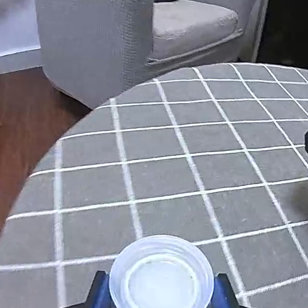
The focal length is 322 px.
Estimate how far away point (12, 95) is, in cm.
123.3
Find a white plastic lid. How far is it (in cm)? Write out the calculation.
Pixel: (162, 284)
Edge pixels: (116, 307), (208, 261)
Size in pixels = √((208 - 116)² + (307 - 261)²) = 103 px
Physical size ≈ 4.1 cm
Distance from the camera = focal length × physical size / size in pixels = 322 × 4.1 / 103 = 12.8 cm
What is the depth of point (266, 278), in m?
0.146
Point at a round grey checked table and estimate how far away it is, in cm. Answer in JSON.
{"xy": [216, 147], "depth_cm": 21.0}
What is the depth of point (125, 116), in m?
0.227
